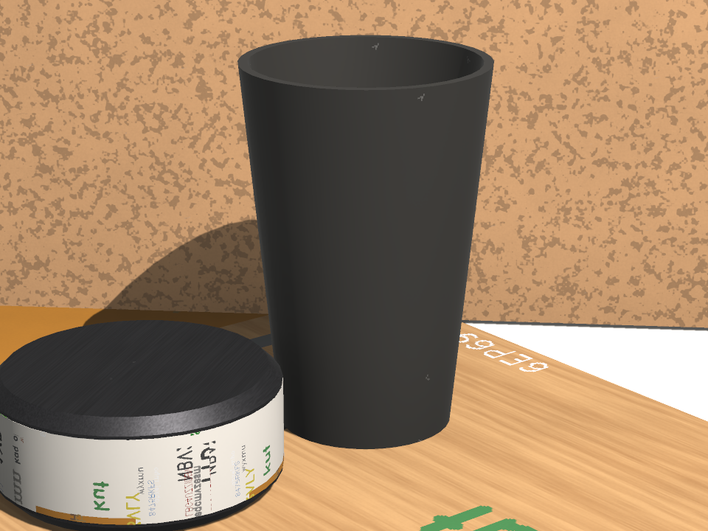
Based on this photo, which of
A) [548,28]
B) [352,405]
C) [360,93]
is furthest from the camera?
[548,28]

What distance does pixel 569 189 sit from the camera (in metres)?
0.681

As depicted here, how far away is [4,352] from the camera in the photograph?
0.668 metres

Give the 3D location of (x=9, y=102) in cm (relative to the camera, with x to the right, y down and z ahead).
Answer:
(-12.2, -5.8, 69.0)

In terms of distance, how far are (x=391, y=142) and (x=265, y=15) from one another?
13.8 cm

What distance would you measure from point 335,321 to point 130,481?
0.277 feet

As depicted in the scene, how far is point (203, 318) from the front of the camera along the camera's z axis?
2.299 ft

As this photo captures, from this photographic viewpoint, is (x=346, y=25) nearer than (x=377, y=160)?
No

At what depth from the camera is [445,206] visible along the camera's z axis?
1.862 ft

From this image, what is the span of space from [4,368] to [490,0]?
216mm

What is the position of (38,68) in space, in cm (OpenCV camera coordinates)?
(-11.1, -6.9, 68.5)

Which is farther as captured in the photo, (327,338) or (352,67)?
(352,67)

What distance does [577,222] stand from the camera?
684 millimetres

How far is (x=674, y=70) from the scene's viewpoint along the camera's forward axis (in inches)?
26.15

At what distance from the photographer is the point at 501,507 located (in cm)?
55.2

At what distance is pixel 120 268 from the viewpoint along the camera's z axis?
0.706 meters

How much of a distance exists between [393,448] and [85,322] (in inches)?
6.14
